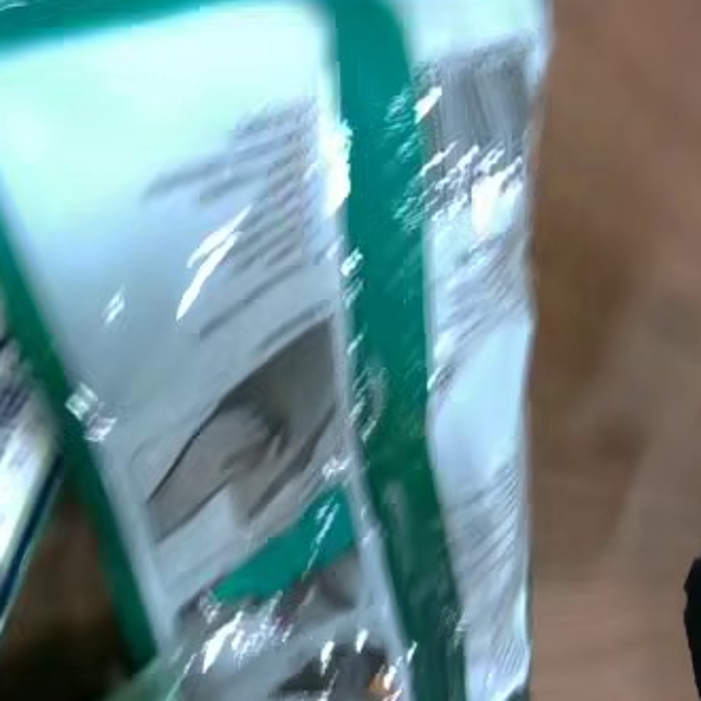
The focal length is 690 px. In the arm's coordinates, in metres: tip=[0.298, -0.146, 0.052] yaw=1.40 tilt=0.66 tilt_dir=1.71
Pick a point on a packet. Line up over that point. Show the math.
Packet: pixel (251, 321)
Going straight down, the gripper lands at: (138, 425)
Gap right in the image ~ 0.013 m
Gap up in the image ~ 0.027 m
Image right, in the arm's axes = (cos(yaw), sin(yaw)) = (cos(1.40), sin(1.40)) = (0.170, 0.985)
Image up, in the arm's axes = (-sin(yaw), cos(yaw)) = (-0.985, 0.170)
Move = gap right * image right + gap up * image up = 0.013 * (0.170, 0.985) + 0.027 * (-0.985, 0.170) = (-0.024, 0.017) m
New position = tip + move = (0.298, -0.146) + (-0.024, 0.017) = (0.274, -0.129) m
Length of the move = sqrt((-0.024)**2 + 0.017**2) = 0.029 m
Already lined up (within 0.02 m)? 0.029 >= 0.02, so no
